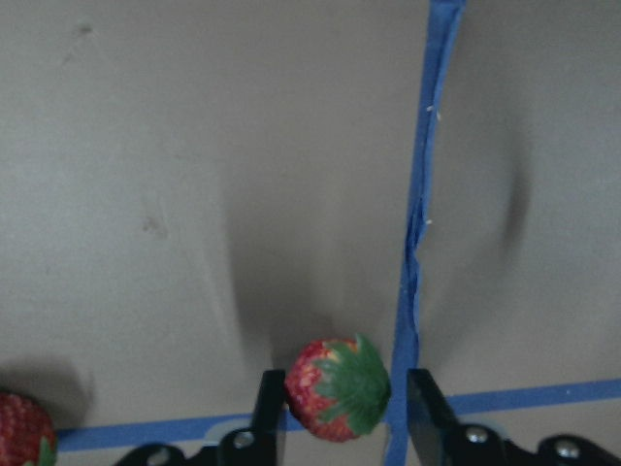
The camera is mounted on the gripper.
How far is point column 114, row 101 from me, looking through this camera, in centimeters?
Somewhere near 12.2 cm.
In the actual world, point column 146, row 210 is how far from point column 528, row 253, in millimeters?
Just about 130 mm.
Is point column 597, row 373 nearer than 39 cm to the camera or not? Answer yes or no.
yes
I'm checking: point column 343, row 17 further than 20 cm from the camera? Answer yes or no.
no
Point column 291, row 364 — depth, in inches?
6.4 in.
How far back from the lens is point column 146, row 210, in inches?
It's 5.3 in away.
